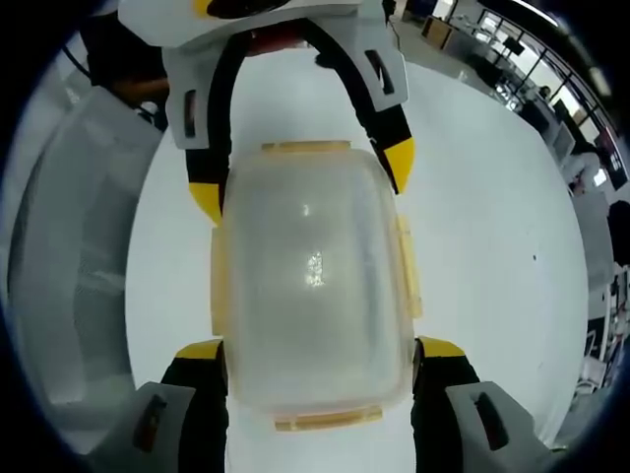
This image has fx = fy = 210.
line length the surface at (200, 120) to the container at (310, 275): 4.8 inches
depth reading for the container at (310, 275): 5.7 inches
depth margin the surface at (313, 128) over the surface at (200, 120): 5.6 inches
the surface at (301, 163) → the surface at (190, 278) length: 5.7 inches
front-most of the surface at (342, 122), the surface at (198, 179): the surface at (198, 179)
the surface at (190, 278) z-depth: 6.7 inches
the surface at (301, 163) observed depth: 6.3 inches
